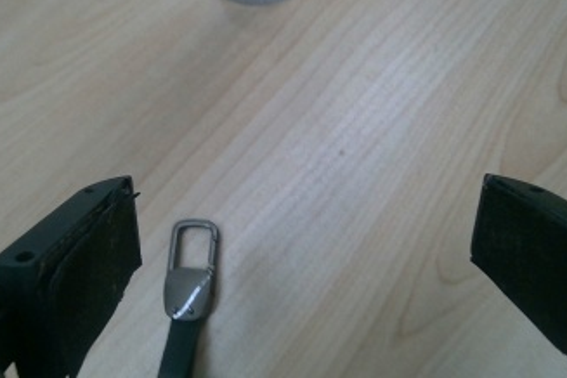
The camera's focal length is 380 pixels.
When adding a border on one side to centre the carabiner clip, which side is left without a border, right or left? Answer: right
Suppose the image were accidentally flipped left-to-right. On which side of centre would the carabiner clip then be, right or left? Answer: right
